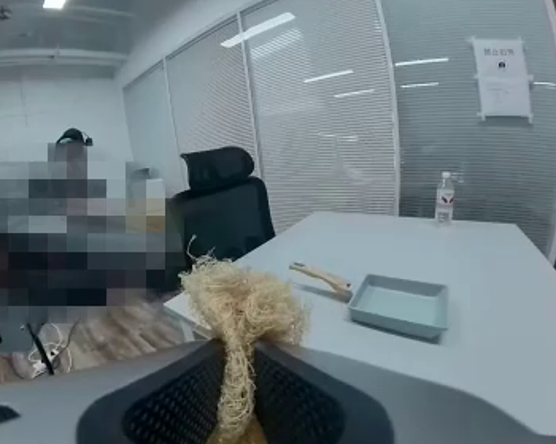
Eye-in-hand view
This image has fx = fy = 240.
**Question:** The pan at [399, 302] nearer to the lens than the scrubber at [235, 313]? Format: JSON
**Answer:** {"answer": false}

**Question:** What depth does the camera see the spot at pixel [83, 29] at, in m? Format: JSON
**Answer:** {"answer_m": 1.786}

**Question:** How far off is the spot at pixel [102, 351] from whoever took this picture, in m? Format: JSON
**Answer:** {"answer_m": 1.140}

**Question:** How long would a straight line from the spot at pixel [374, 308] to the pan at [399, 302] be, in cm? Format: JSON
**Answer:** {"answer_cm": 5.9}

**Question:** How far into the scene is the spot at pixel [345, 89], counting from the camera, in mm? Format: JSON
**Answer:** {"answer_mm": 1349}

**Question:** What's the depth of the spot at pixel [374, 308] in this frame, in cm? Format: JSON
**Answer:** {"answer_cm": 43.0}

